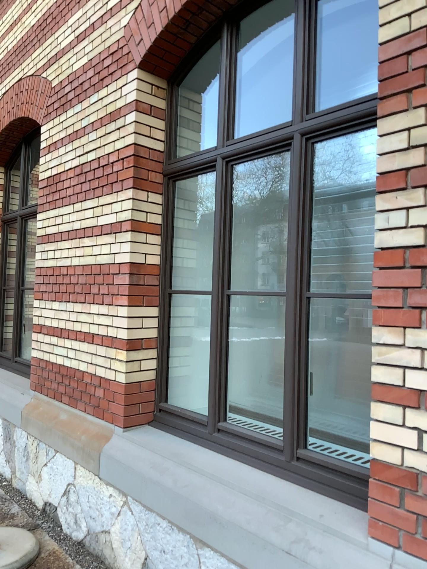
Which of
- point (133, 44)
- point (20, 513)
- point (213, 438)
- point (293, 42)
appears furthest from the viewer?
point (20, 513)

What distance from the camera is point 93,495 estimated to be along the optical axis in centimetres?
309

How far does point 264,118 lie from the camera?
349cm

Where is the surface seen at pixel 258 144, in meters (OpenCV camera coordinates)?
(0.25, -0.73, 2.55)

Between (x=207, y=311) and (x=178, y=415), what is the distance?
79 cm

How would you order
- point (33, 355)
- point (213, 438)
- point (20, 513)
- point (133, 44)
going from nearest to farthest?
point (213, 438), point (133, 44), point (20, 513), point (33, 355)

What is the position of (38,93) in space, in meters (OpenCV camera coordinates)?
(-1.64, -1.73, 4.41)

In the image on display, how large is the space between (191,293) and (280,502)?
5.60ft

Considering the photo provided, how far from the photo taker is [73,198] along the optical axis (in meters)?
3.72

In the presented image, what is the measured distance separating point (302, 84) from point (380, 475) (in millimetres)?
1812

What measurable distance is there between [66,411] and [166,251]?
1.45m

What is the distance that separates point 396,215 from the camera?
5.59 feet

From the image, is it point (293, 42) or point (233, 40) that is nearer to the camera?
point (293, 42)

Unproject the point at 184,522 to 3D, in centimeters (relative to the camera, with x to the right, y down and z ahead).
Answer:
(-14, 122, 234)

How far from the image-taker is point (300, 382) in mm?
2311

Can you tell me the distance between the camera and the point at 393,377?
1.67 metres

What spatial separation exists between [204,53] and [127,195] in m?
1.04

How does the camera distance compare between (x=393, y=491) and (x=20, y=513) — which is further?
(x=20, y=513)

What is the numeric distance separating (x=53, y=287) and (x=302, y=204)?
242 centimetres

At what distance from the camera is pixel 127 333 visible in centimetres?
308

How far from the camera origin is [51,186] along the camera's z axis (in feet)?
13.4

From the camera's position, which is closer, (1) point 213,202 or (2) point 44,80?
(1) point 213,202

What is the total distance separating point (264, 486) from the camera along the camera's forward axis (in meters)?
2.16
